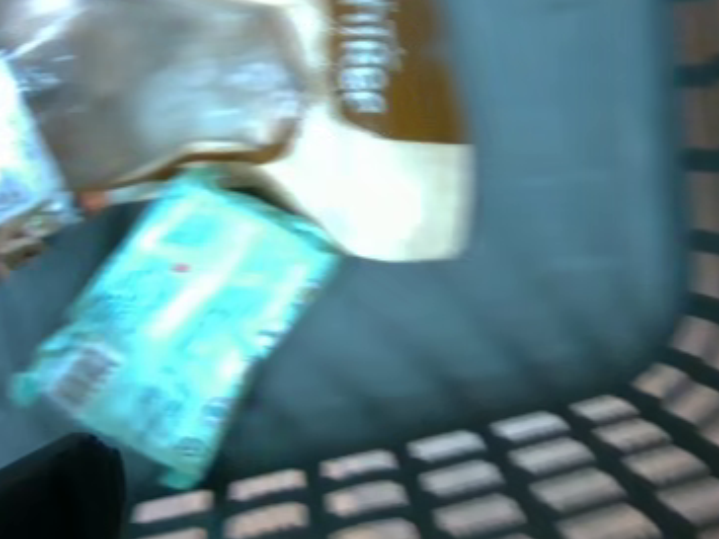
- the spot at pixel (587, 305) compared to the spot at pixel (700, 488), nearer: The spot at pixel (700, 488)
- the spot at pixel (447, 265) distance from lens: 278mm
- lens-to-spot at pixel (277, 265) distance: 238mm
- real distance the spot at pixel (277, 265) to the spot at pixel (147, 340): 55mm
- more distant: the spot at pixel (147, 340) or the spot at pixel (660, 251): The spot at pixel (660, 251)
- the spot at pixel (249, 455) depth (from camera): 276mm
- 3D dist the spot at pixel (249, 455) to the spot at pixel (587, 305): 161mm
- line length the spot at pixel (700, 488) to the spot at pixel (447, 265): 129mm
